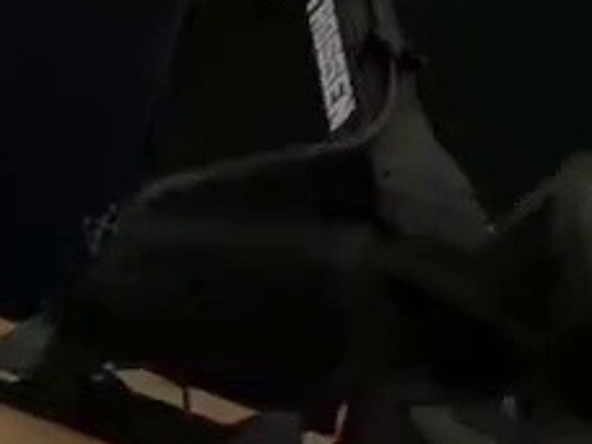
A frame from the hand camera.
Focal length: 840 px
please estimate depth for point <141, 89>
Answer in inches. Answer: 53.7
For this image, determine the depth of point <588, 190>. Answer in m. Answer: 0.274
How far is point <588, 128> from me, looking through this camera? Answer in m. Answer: 1.288
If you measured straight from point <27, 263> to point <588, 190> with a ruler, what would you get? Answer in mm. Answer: 1243
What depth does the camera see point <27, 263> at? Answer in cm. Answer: 139.0
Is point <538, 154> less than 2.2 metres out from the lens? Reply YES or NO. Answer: YES
